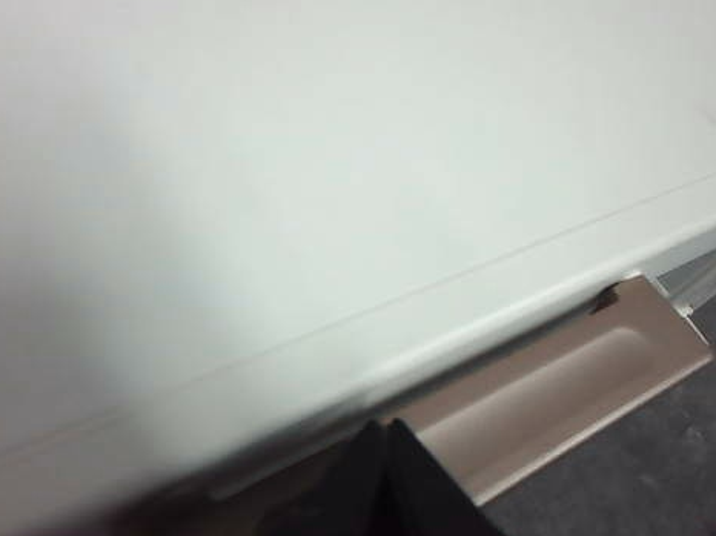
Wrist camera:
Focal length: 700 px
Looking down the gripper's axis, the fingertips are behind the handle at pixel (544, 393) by 1.0 inches.
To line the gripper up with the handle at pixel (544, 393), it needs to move 1.3 inches to the right.
